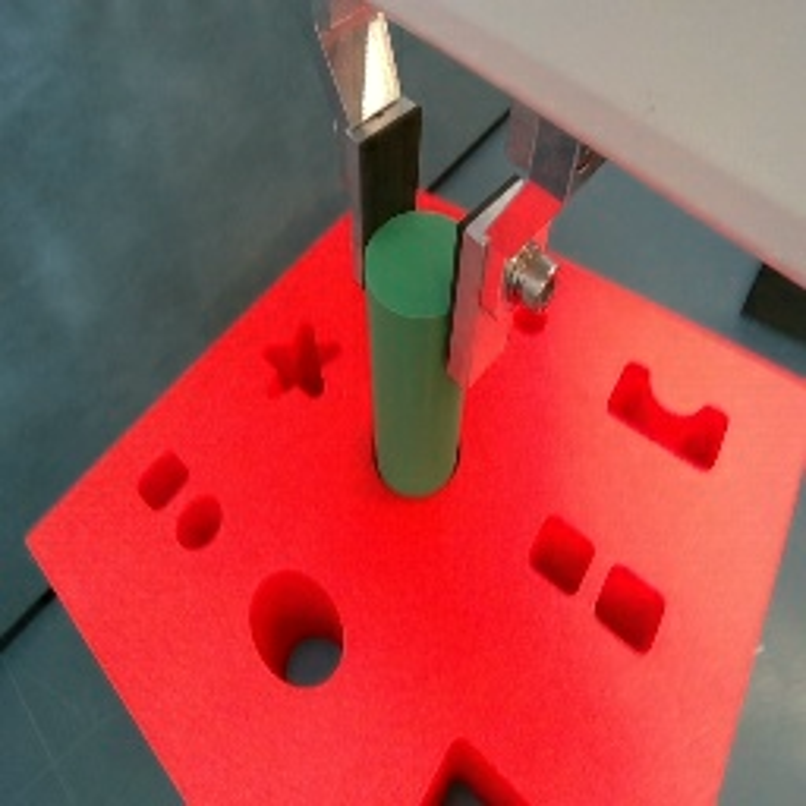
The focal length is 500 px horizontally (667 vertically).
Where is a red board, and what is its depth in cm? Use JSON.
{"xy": [577, 618], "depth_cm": 16.2}
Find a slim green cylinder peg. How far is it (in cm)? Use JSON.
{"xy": [410, 262], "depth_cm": 13.7}
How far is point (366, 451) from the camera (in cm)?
20.2
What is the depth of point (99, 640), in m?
0.173
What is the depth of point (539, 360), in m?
0.218
